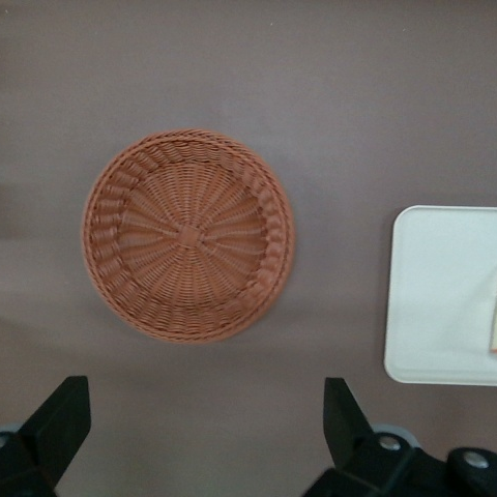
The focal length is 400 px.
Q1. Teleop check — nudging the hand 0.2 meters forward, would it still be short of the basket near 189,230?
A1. Yes

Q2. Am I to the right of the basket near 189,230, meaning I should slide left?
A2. Yes

